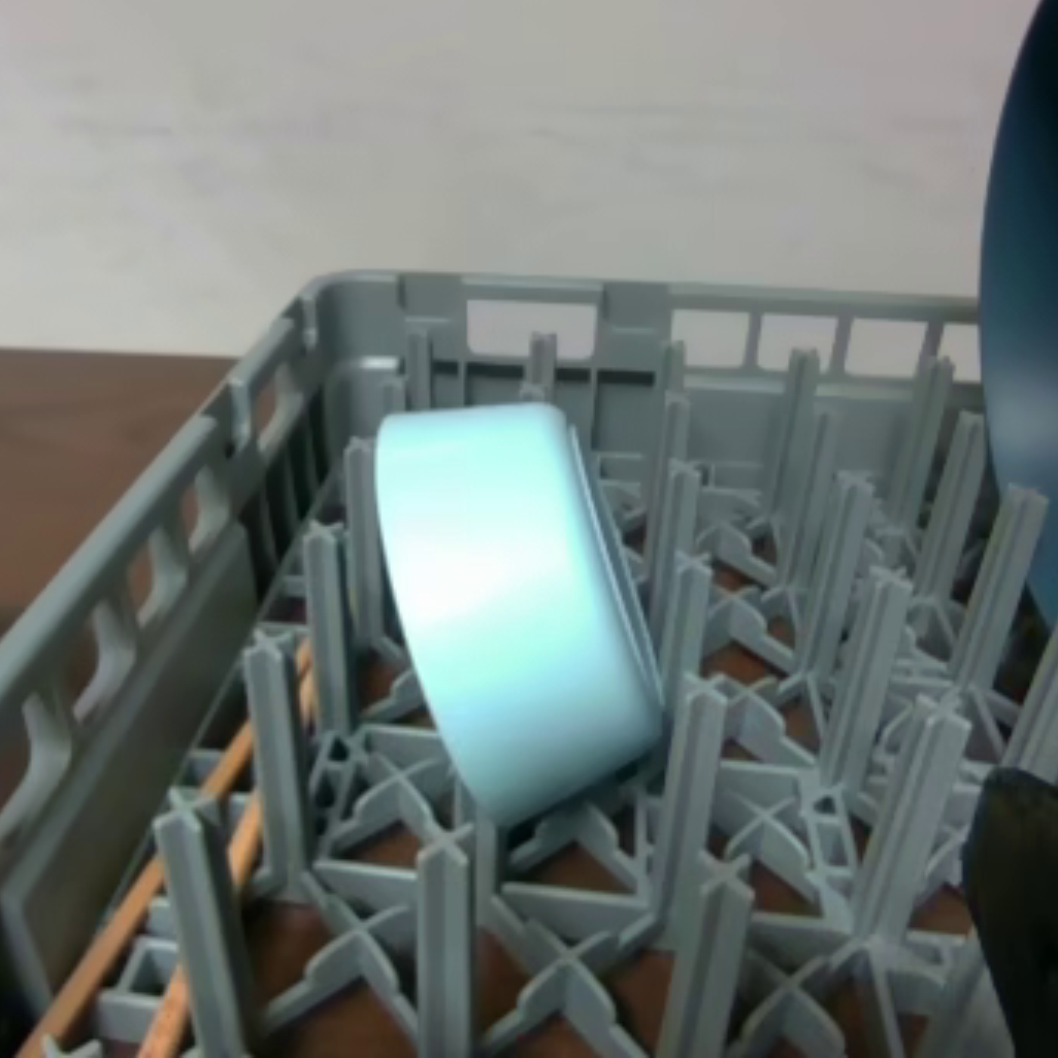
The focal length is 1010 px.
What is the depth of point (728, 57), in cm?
52.8
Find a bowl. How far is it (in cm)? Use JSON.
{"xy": [515, 614], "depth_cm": 23.0}
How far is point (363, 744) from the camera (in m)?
0.320
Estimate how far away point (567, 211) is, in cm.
57.5
